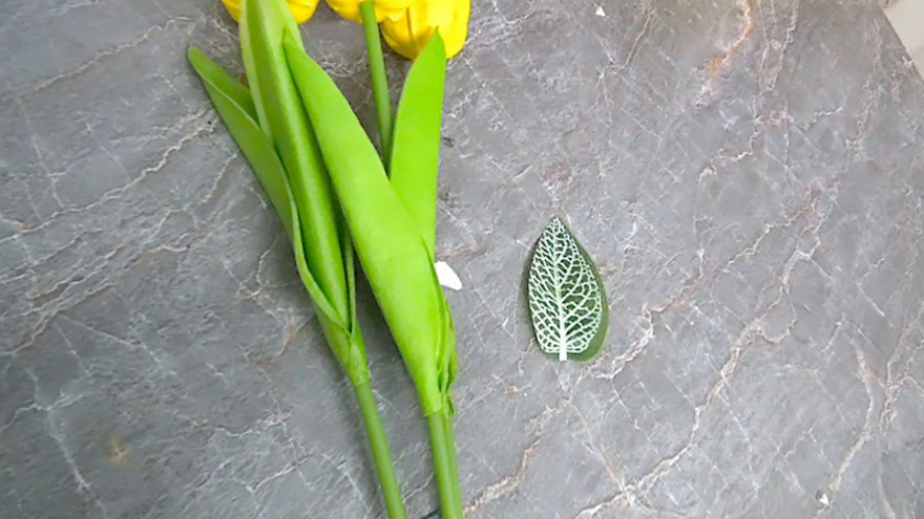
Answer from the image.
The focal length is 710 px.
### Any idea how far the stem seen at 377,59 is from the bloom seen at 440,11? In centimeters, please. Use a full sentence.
Measured point to point, the stem seen at 377,59 and the bloom seen at 440,11 are 3.4 centimeters apart.

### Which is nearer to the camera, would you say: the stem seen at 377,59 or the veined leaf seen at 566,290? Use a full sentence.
Looking at the stem seen at 377,59 and the veined leaf seen at 566,290, what sits nearer the lens is the stem.

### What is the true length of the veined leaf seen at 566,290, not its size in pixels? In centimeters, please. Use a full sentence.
At full length, the veined leaf seen at 566,290 measures close to 5.1 centimeters.

